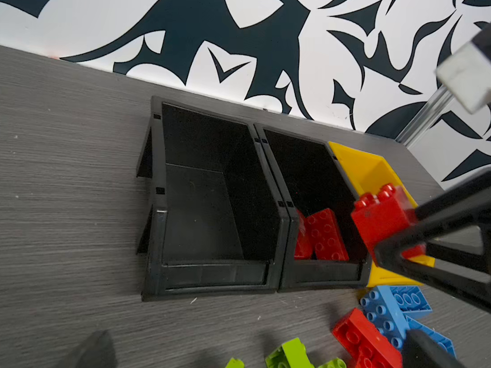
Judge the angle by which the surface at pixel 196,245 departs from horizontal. 3 degrees
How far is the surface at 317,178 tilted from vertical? 0 degrees
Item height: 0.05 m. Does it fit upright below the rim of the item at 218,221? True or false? true
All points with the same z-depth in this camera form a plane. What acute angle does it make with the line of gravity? 37 degrees
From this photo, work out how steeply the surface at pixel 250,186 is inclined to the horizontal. 90 degrees
